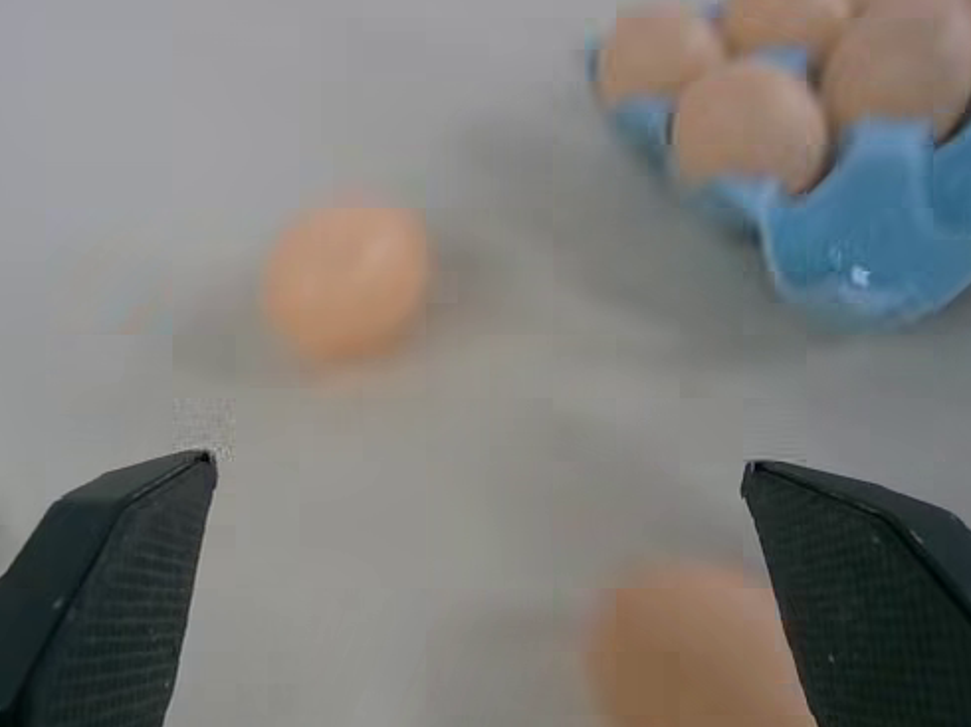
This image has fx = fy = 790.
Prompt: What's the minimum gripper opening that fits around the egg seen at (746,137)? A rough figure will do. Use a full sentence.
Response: Measured across, the egg seen at (746,137) comes to 42 mm.

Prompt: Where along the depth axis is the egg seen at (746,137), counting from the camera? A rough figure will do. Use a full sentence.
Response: Measured from the camera, the egg seen at (746,137) is 211 mm away.

